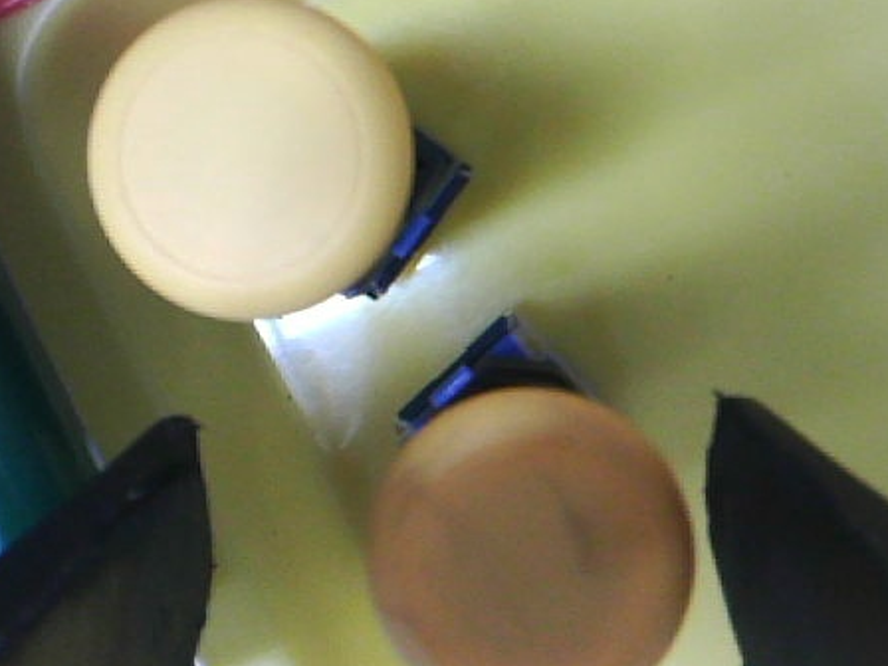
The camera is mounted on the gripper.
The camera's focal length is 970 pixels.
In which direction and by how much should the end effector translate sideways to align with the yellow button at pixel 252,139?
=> 2.6 cm left
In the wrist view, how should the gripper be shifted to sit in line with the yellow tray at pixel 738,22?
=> 5.2 cm right, 4.0 cm up
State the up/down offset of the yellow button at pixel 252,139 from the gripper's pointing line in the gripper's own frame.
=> 3.9 cm up
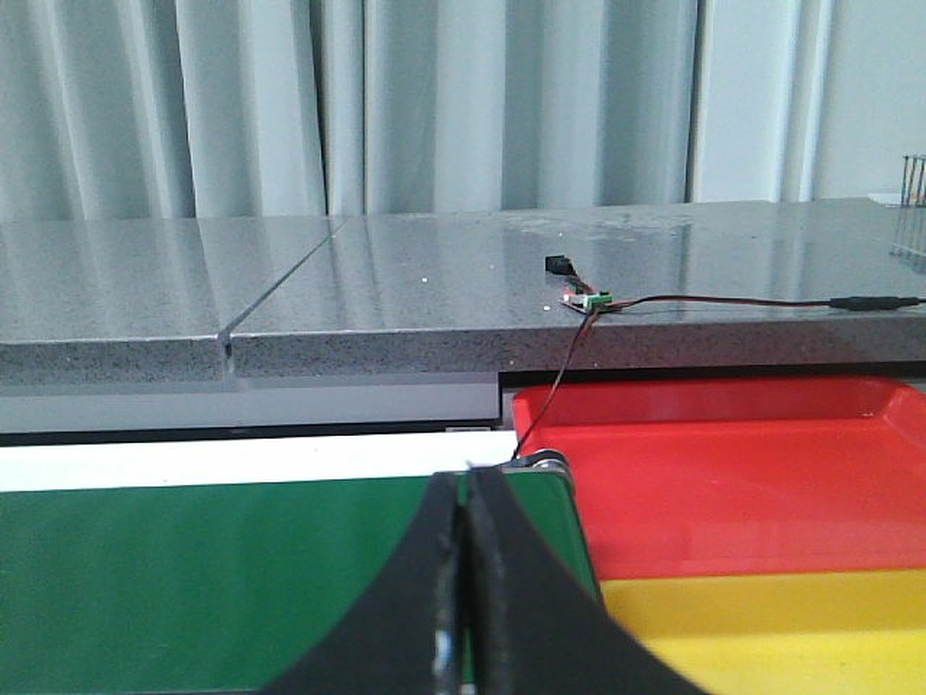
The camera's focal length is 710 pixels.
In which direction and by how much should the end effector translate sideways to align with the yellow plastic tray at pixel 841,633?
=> 19.1 cm right
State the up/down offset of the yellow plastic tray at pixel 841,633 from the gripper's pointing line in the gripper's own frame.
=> 20.3 cm down
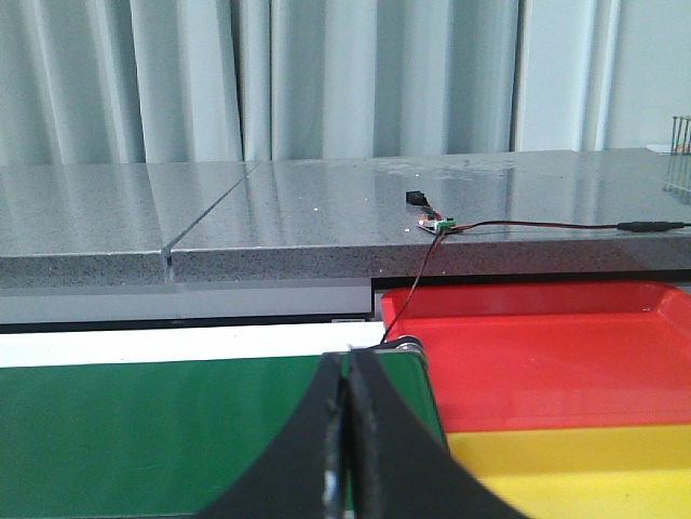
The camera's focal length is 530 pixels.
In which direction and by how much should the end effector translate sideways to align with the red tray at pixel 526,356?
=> 17.4 cm right
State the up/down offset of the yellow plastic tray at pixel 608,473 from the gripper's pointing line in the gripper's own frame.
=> 20.4 cm down
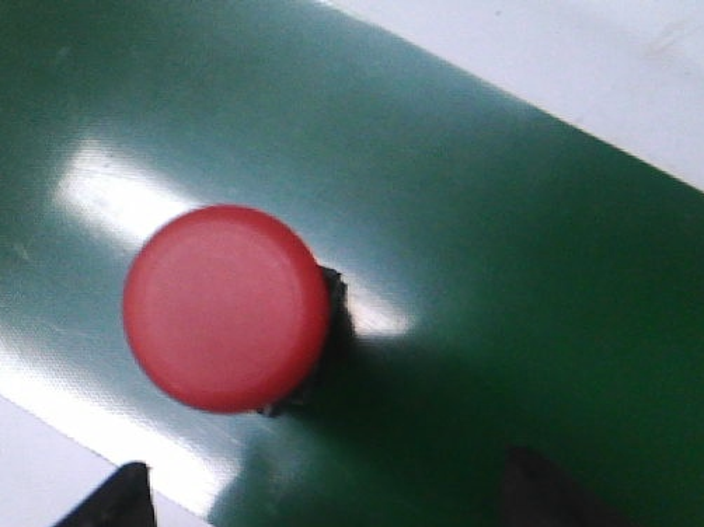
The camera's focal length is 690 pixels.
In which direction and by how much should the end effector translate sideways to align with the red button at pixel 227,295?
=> 1.7 cm left
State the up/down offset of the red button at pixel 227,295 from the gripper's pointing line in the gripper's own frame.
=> 3.7 cm up
